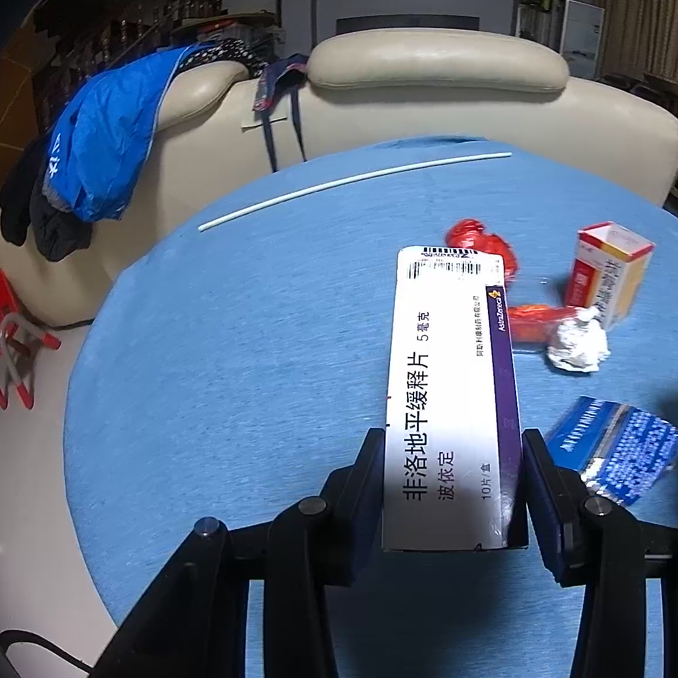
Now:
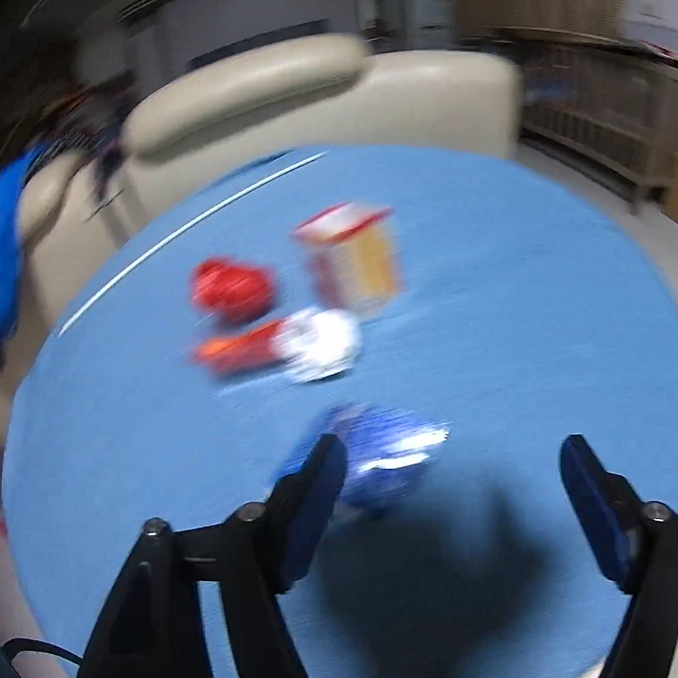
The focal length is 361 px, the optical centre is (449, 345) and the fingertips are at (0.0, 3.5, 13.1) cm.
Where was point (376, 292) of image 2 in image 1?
[615, 311]
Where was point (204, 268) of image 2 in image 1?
[463, 226]
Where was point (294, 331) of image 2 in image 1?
[574, 323]
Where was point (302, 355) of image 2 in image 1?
[573, 346]
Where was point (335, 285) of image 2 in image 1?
[590, 292]
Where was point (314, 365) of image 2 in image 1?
[580, 358]
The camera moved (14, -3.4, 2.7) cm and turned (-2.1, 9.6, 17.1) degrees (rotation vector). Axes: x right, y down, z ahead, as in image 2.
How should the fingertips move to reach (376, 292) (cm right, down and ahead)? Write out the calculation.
In image 1: (615, 311)
Lens distortion: too large to triangulate
Depth by eye: about 27.5 cm
Right of the camera: about -5.7 cm
Down from the camera: about -4.1 cm
Offset = (right, down, depth) - fingertips = (-5.7, -4.1, 27.5) - (0.0, 3.5, 13.1) = (-5.7, -7.6, 14.4) cm
Between the fingers? no
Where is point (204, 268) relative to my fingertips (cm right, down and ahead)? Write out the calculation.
In image 1: (463, 226)
Lens distortion: too large to triangulate
Depth by eye: about 24.4 cm
Right of the camera: about -20.3 cm
Down from the camera: about -6.4 cm
Offset = (right, down, depth) - fingertips = (-20.3, -6.4, 24.4) - (0.0, 3.5, 13.1) = (-20.3, -9.9, 11.3) cm
Between the fingers? no
